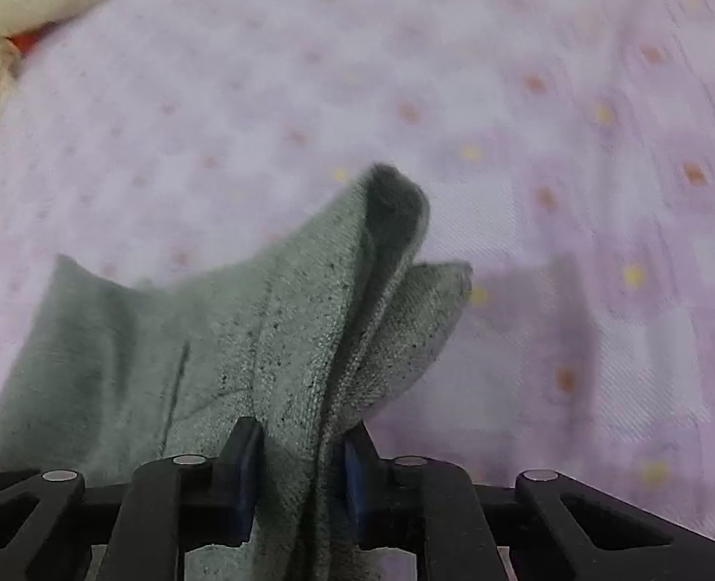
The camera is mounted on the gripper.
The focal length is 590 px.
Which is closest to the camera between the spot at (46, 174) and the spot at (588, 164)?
The spot at (588, 164)
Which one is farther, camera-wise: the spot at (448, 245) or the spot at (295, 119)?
The spot at (295, 119)
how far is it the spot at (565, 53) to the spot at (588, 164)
About 91 mm
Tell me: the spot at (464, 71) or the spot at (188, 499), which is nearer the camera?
The spot at (188, 499)
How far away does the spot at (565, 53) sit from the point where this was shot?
About 333 mm
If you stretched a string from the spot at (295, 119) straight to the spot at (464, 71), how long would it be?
About 128 mm
